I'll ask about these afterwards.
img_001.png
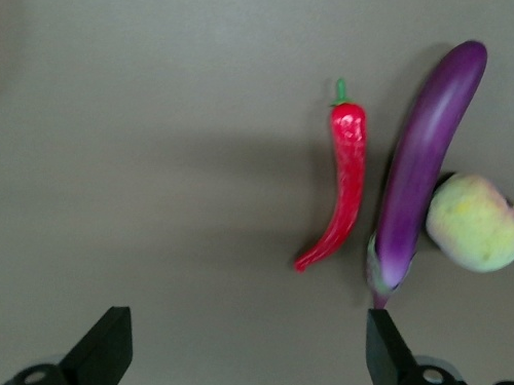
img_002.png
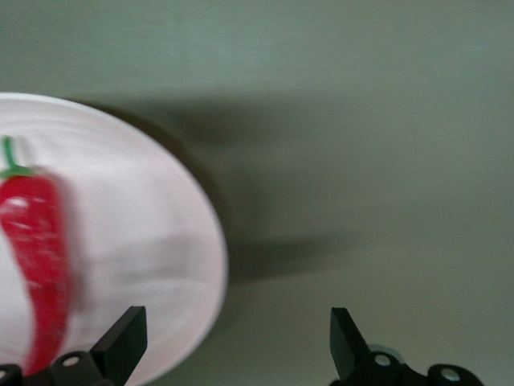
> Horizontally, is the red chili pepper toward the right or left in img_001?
Right.
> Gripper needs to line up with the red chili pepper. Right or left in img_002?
Left.
